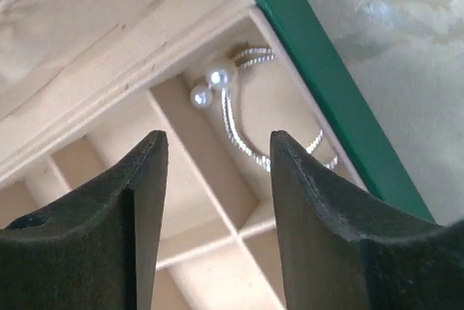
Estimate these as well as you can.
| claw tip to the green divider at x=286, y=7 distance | 0.057 m |
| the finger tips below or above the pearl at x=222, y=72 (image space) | below |
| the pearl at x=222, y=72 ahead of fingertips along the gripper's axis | 0.056 m |
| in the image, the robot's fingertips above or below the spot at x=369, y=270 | above |
